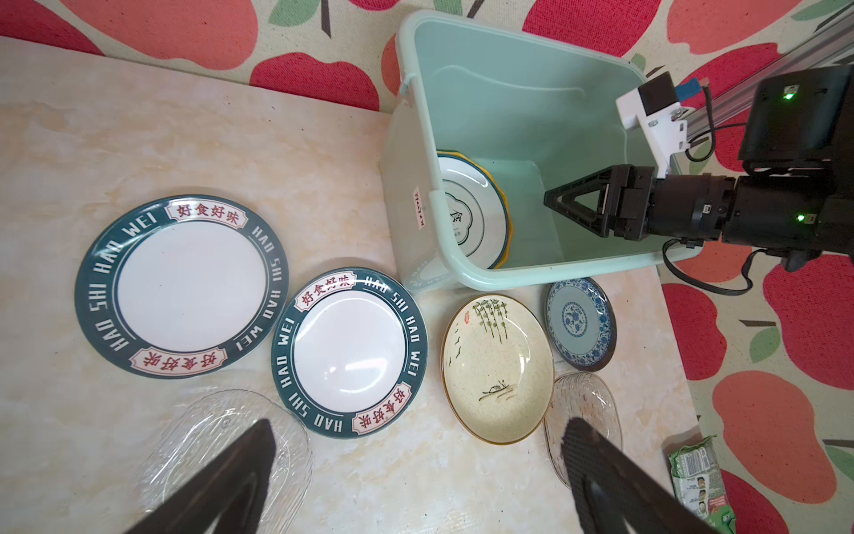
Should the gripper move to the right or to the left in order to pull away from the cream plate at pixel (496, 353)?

Left.

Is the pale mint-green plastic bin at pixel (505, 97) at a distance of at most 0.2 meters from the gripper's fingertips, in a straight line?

Nope.

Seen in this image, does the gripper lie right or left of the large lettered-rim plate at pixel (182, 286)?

Right.

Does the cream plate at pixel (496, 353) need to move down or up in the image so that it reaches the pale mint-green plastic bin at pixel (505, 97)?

Up.

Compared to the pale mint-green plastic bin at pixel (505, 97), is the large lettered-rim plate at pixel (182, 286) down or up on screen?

Down.

